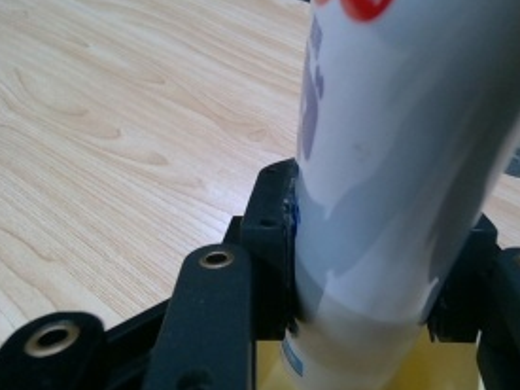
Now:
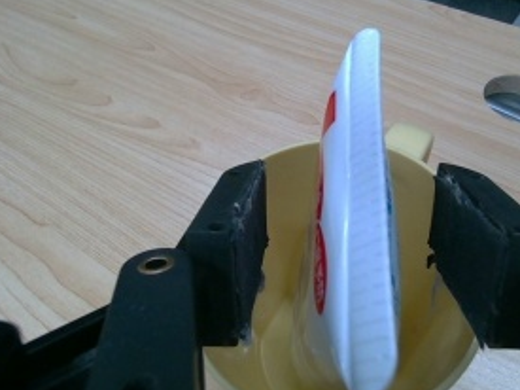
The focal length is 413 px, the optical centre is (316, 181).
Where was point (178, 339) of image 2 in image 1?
on the gripper
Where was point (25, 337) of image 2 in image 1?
hidden
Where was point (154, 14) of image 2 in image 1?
[164, 46]
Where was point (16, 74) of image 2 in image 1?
[27, 102]
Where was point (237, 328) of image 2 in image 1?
on the gripper
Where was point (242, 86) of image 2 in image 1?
[249, 125]
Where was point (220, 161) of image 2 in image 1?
[224, 203]
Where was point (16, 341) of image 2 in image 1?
on the gripper
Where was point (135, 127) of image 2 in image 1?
[143, 163]
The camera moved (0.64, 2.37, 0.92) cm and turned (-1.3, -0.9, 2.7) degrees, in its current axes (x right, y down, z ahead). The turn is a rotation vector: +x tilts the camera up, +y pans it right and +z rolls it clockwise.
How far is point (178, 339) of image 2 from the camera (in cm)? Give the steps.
Same point in image 1: it moves with the camera, so can't triangulate
Depth ≈ 5.4 cm
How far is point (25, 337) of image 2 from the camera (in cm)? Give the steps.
Same point in image 1: hidden, so can't triangulate
Depth ≈ 20.4 cm
